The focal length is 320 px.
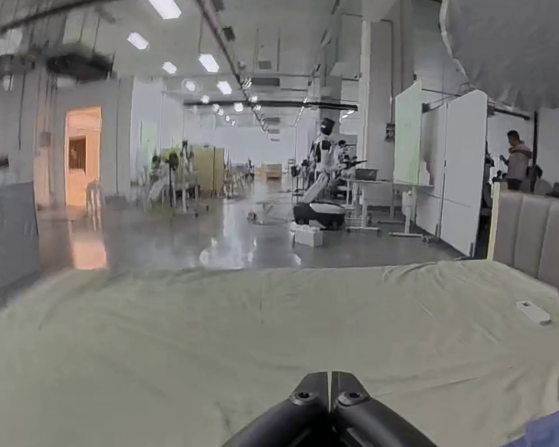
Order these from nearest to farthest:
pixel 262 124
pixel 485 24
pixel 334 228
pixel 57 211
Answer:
pixel 485 24, pixel 334 228, pixel 57 211, pixel 262 124

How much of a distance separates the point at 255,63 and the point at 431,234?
260.23 inches

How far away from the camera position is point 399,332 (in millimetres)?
733

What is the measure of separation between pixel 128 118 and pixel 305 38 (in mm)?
4825

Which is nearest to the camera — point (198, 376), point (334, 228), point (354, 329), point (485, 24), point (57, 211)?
point (198, 376)

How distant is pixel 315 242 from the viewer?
11.330 ft

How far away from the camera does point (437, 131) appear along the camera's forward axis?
3.682 m

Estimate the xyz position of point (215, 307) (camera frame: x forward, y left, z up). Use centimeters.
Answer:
(89.7, 19.0, -23.8)

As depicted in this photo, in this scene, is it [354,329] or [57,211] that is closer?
[354,329]

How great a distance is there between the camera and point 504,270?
1.133 m

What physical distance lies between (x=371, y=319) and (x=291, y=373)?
0.322 m

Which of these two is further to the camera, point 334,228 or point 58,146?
point 58,146

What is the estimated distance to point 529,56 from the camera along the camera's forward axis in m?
0.999

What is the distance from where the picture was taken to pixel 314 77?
7.773m

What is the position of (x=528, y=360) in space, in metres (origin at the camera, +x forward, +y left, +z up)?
(0.532, -0.562, -0.318)

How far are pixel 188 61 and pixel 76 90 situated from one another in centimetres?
285.0

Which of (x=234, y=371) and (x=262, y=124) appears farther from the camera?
(x=262, y=124)

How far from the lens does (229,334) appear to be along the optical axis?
0.741 m

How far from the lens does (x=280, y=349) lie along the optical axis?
67.9 cm

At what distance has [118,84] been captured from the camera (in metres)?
6.389

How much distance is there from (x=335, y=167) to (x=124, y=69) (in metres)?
6.179

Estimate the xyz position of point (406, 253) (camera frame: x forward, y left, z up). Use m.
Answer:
(3.194, -1.336, -0.320)

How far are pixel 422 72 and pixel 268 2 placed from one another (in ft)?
12.972
